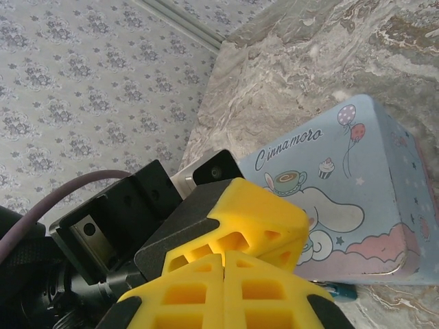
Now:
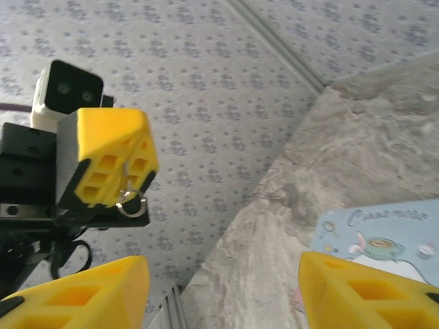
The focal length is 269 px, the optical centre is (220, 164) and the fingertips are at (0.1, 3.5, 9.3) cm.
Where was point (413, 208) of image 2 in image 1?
[307, 129]
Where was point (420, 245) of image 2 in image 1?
[320, 165]
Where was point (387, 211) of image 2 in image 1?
[286, 141]
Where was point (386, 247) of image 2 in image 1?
[292, 179]
